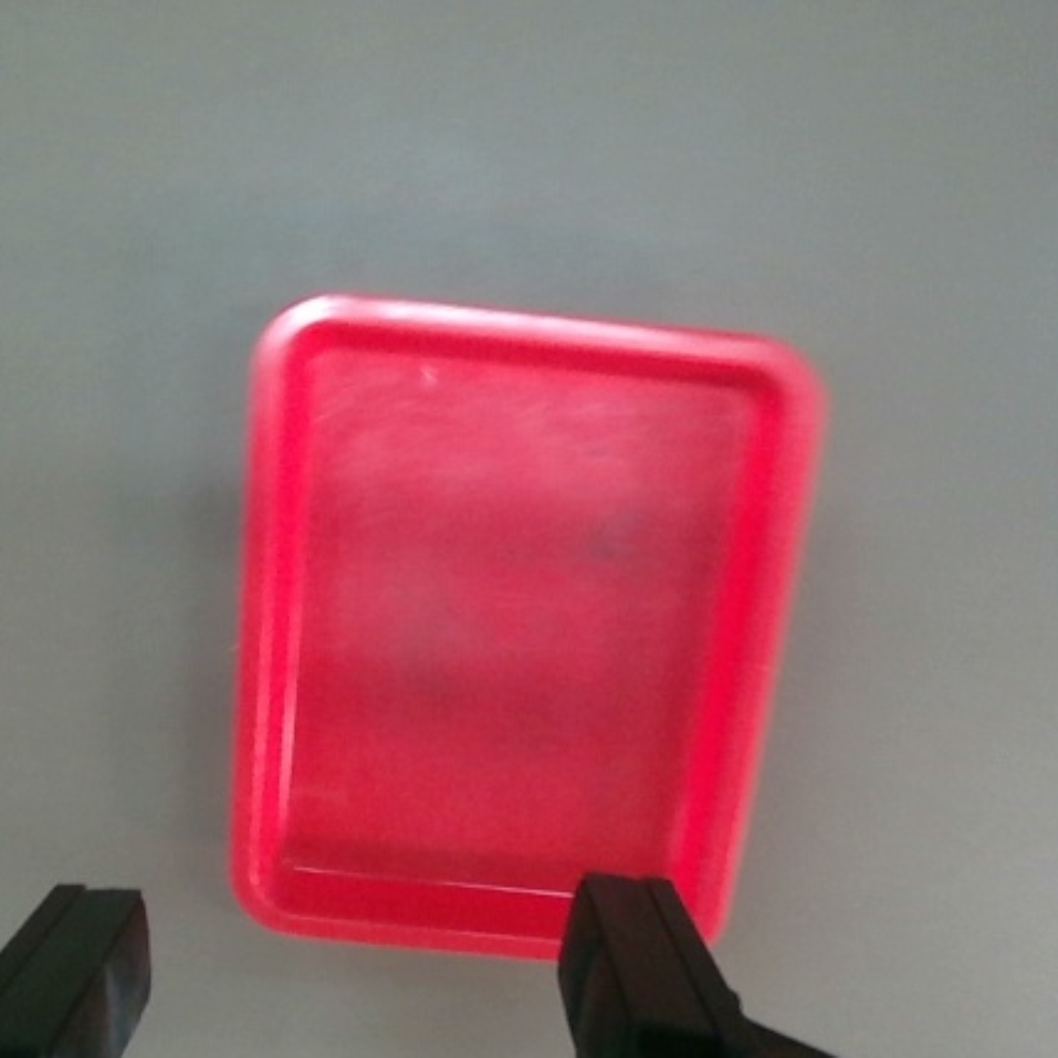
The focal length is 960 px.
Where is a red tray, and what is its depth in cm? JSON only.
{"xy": [517, 616], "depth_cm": 50.0}
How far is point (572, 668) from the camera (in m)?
0.51
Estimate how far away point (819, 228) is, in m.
0.45
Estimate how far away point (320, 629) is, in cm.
50.4
